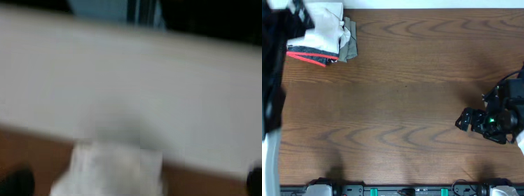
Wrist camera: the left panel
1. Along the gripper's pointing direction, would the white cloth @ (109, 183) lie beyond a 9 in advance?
Yes.
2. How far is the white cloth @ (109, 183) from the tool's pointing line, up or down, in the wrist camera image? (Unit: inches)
Estimate: 11.8 in down.
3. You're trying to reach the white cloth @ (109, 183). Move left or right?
For the white cloth @ (109, 183), it's left.
